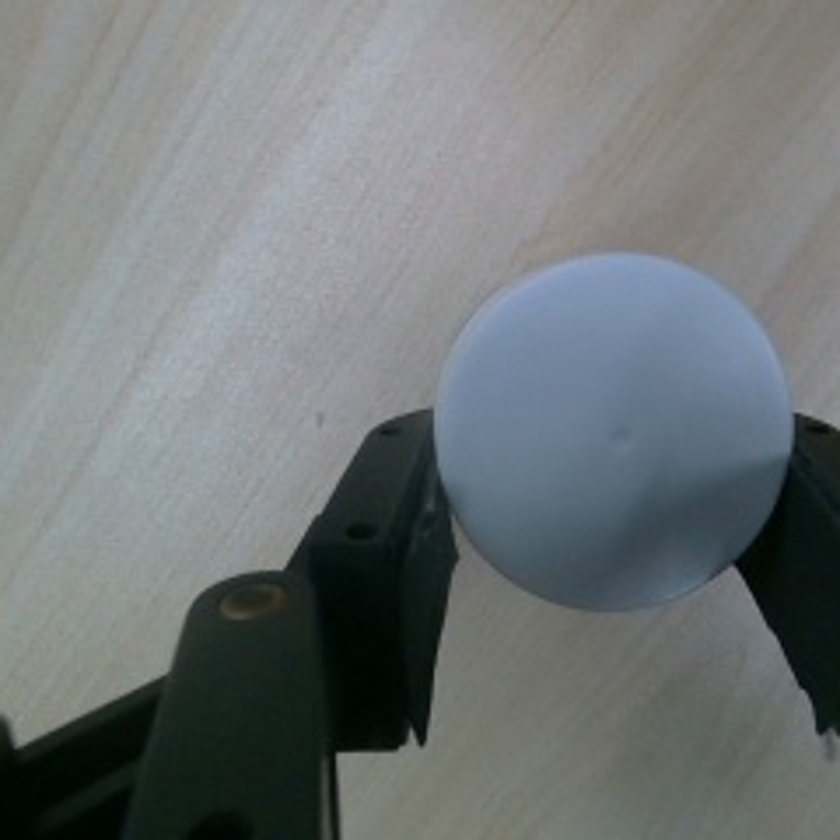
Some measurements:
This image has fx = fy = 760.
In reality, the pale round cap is 1.6 inches wide.
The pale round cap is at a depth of 3.3 inches.
